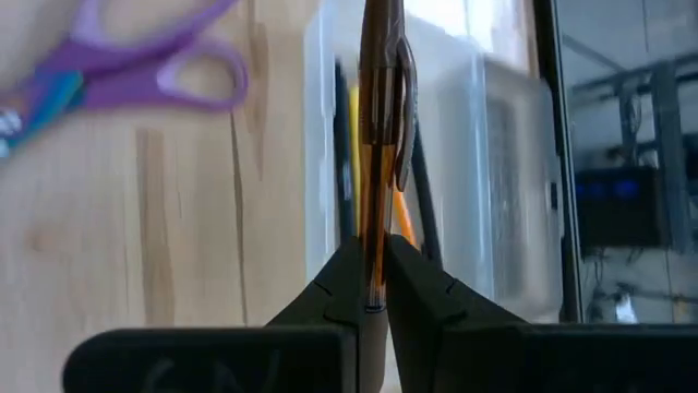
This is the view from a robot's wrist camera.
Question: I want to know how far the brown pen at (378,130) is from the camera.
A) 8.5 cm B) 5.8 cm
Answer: A) 8.5 cm

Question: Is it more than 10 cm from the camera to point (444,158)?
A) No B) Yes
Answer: B) Yes

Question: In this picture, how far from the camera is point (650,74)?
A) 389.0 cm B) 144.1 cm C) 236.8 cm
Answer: C) 236.8 cm

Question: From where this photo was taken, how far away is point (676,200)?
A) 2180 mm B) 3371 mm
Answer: A) 2180 mm

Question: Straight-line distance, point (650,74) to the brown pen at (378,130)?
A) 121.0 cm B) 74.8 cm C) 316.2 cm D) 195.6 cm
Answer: C) 316.2 cm

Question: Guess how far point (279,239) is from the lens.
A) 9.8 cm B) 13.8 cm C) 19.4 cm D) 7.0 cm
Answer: C) 19.4 cm

